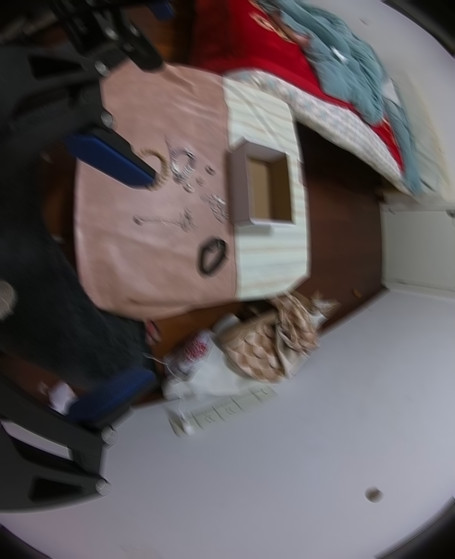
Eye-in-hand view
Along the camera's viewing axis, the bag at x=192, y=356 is 751 millimetres out.
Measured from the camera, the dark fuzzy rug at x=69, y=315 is 261 millimetres away.
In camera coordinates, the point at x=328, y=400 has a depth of 689 millimetres.
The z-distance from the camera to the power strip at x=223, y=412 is 732 millimetres.
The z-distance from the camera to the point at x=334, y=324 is 1375 millimetres.
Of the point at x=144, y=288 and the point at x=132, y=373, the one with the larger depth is the point at x=144, y=288.
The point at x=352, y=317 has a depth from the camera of 1441 millimetres.
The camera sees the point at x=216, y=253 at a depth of 449 millimetres.
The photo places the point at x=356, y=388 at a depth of 704 millimetres.
